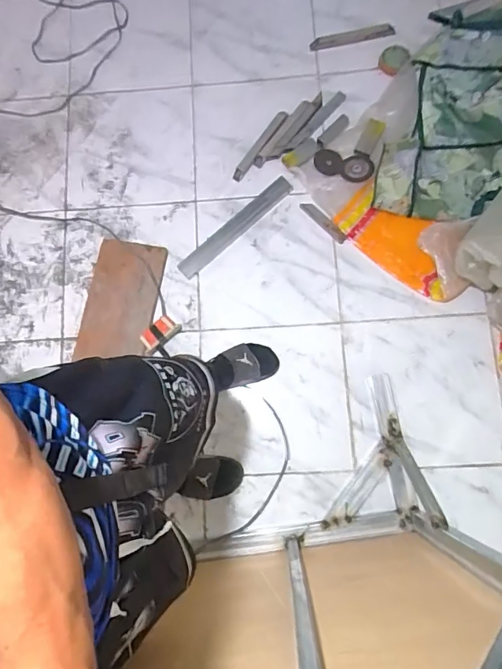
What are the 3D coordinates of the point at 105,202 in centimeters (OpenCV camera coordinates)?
(-41.3, -37.3, 129.7)

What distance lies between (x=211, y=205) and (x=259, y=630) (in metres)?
1.031

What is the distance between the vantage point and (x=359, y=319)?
1226mm

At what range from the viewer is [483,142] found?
48.69 inches

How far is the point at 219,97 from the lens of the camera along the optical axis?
1.388 metres

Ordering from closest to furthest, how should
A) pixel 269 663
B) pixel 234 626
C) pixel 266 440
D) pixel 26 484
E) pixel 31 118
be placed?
pixel 26 484 → pixel 269 663 → pixel 234 626 → pixel 266 440 → pixel 31 118

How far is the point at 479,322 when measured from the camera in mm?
1178

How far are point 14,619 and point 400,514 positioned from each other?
102.0cm

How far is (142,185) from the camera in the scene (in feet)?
4.284

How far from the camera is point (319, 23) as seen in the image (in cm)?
140.5

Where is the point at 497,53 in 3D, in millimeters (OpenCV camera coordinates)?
(645, -734, 1199)

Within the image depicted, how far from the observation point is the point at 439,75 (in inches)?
49.13

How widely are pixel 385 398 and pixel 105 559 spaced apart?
91.5 centimetres

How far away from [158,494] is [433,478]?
838 mm

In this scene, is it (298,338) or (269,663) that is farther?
(298,338)

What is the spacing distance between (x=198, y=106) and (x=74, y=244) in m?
0.562

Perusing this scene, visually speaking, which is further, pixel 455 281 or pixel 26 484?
pixel 455 281

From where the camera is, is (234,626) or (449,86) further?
(449,86)

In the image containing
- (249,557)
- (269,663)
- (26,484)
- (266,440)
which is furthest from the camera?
(266,440)

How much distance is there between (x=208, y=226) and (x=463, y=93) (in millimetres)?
766

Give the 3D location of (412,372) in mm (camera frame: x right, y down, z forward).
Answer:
(427, 101, 1211)

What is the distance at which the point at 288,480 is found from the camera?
116.3 centimetres

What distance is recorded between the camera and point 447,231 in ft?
3.909
